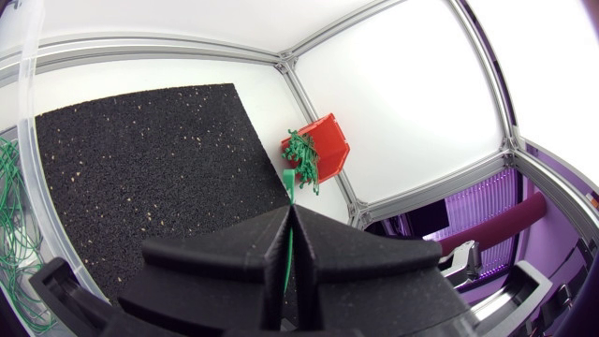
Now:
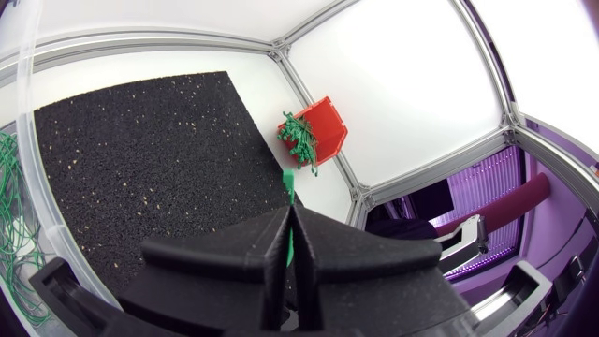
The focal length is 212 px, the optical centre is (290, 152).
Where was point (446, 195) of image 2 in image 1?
[443, 211]
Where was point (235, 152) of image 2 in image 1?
[239, 168]
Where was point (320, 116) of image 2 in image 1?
[324, 133]
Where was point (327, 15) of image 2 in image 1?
[336, 30]
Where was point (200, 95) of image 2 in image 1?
[206, 109]
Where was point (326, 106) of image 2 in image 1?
[330, 123]
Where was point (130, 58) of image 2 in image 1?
[137, 65]
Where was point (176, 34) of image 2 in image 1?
[184, 42]
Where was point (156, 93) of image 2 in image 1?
[162, 104]
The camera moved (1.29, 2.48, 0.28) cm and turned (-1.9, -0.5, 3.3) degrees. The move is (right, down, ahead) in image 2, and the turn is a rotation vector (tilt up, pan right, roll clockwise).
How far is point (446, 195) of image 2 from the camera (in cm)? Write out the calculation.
Match in image 1: (443, 211)
Lens distortion: too large to triangulate
Depth by eye ≈ 157.3 cm
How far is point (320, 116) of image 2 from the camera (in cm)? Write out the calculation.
Match in image 1: (324, 133)
Lens distortion: small
With the camera's turn undone = (324, 133) rotated by (1.9, 0.5, -3.3) degrees = (325, 124)
Disparity in y = 124 − 116 = 8 px, too small to triangulate
Depth by eye ≈ 69.8 cm
